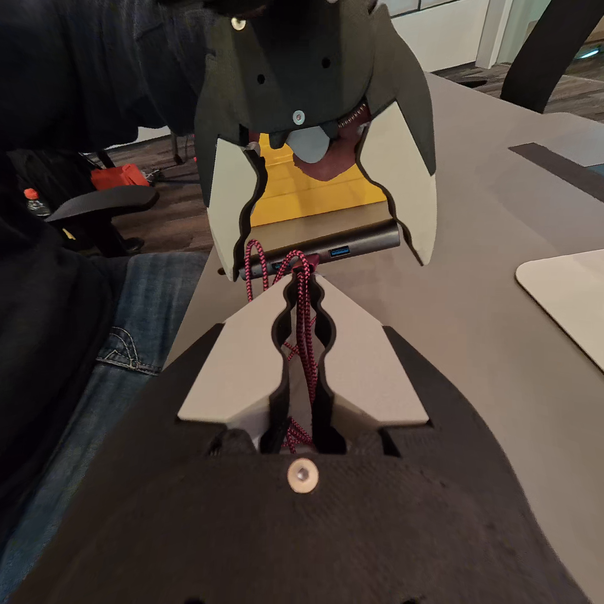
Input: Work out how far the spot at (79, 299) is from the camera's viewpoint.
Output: 307 mm
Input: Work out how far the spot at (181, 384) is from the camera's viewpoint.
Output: 72 mm
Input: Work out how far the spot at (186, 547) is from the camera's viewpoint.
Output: 41 mm
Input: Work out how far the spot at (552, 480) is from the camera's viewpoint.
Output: 168 mm
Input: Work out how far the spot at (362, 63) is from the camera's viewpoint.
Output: 111 mm
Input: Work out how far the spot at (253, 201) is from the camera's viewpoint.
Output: 154 mm
